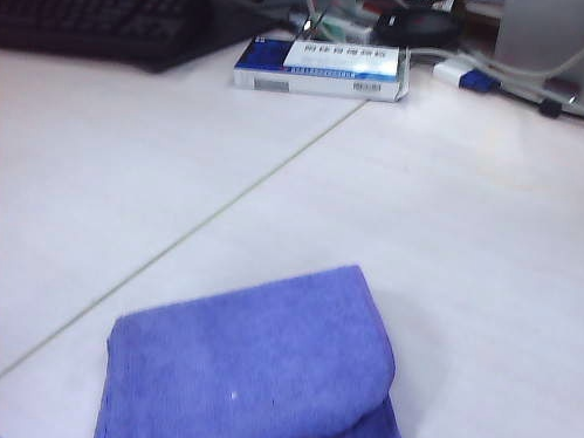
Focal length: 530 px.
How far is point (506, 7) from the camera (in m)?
0.613
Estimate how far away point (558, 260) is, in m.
0.428
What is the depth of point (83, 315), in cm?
36.3
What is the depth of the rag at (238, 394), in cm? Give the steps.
True span ≈ 15.5 cm
Endpoints: (103, 394), (389, 394)
Apparent span = 389 - 103 = 286 px
Distance from the camera = focal length · true span / apparent span = 530 · 15.5 / 286 = 28.7 cm
